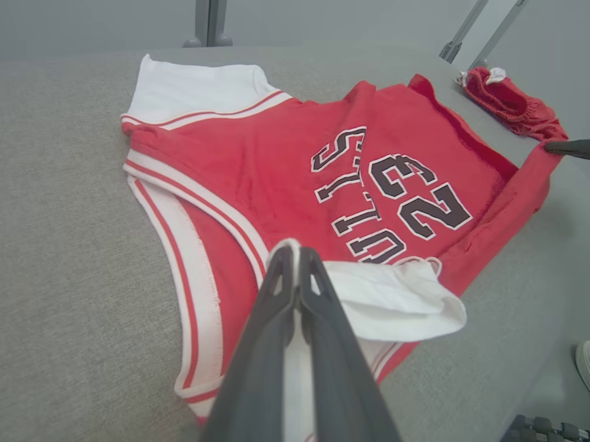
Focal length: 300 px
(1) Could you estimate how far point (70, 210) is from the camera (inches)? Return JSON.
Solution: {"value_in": 7.1}
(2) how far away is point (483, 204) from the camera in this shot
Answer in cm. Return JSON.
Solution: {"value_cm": 29.7}
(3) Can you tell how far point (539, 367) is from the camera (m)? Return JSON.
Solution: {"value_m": 0.223}
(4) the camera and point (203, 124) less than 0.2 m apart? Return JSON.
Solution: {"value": false}
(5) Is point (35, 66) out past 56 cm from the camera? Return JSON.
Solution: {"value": false}
